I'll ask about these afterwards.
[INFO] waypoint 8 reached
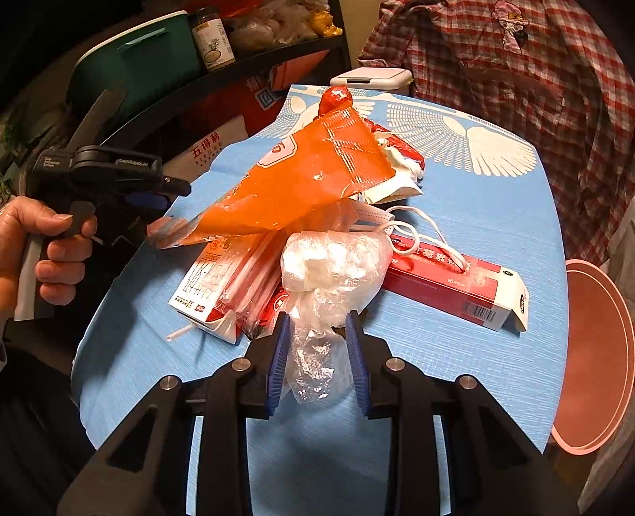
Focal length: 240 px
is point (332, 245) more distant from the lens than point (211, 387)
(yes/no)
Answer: yes
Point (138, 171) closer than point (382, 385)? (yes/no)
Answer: no
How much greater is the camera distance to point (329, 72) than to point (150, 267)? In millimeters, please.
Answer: 420 millimetres
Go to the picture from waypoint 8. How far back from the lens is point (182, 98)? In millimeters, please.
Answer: 295 millimetres
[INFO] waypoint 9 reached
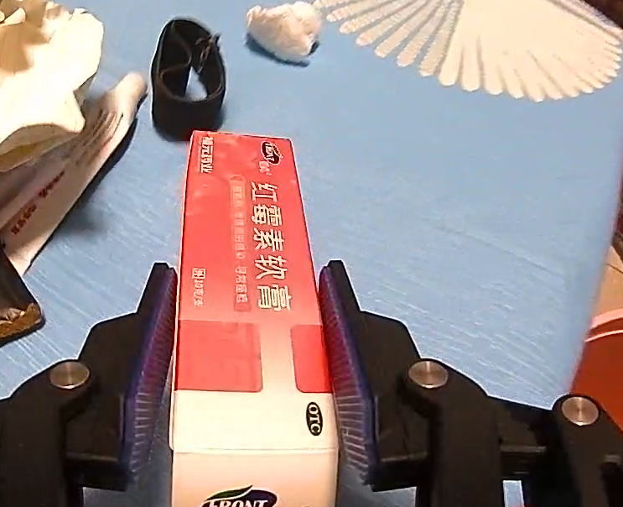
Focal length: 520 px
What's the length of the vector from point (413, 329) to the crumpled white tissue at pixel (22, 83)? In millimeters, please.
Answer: 163 millimetres
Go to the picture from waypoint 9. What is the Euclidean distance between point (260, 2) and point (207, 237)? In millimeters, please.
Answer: 232 millimetres
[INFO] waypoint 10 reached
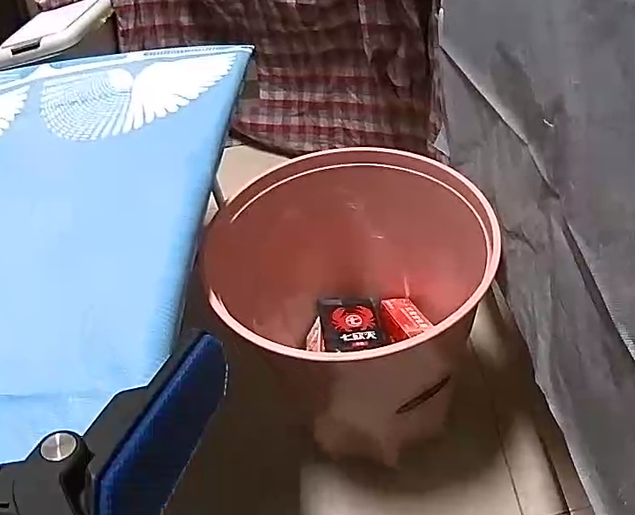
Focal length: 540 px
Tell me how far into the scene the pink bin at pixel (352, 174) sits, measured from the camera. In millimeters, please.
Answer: 533 millimetres
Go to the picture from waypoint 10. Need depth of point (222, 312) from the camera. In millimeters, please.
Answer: 393 millimetres
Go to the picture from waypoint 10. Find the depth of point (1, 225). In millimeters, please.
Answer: 441 millimetres
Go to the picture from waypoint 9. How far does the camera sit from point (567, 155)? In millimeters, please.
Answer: 248 millimetres
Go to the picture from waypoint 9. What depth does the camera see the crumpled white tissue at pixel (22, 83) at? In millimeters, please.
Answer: 148 millimetres
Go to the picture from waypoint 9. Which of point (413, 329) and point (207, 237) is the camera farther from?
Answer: point (413, 329)
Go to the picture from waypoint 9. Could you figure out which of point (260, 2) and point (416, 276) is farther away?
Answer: point (260, 2)
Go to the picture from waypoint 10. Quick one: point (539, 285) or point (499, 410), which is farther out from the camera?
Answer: point (499, 410)
